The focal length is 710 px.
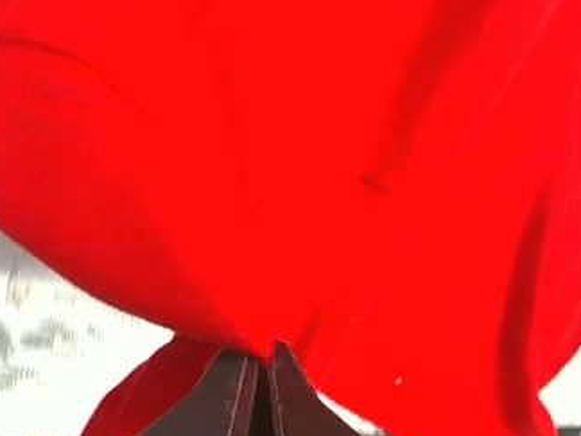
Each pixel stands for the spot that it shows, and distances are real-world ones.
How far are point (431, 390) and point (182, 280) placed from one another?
0.853 ft

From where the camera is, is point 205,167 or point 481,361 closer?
point 205,167

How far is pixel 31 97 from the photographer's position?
18.9cm

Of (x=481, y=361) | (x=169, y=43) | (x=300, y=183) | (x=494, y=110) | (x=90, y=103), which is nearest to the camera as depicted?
(x=90, y=103)

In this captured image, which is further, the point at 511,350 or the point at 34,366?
the point at 511,350

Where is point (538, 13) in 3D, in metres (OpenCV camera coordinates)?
(0.108, -0.089, 0.317)

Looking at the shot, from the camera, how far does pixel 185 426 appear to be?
0.298ft

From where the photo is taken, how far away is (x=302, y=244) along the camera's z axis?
0.289m

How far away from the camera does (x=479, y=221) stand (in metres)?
0.370

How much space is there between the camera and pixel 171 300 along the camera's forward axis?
0.183m

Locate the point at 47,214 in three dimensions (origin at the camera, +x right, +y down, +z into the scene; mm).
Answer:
(-66, -1, 190)

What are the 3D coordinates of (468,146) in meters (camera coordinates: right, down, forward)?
(0.083, -0.033, 0.334)

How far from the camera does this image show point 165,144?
0.742 ft

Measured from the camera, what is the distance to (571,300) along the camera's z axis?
458 mm

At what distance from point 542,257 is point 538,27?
0.139 metres

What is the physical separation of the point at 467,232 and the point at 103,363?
198 millimetres

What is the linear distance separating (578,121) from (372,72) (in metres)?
0.161

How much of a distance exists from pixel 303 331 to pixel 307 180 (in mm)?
70

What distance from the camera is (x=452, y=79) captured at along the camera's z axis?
0.982 ft

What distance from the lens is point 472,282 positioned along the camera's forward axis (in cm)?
38.7

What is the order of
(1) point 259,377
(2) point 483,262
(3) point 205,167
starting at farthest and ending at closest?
(2) point 483,262 → (3) point 205,167 → (1) point 259,377

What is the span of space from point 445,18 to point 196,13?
0.112m

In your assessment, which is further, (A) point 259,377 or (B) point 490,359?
(B) point 490,359
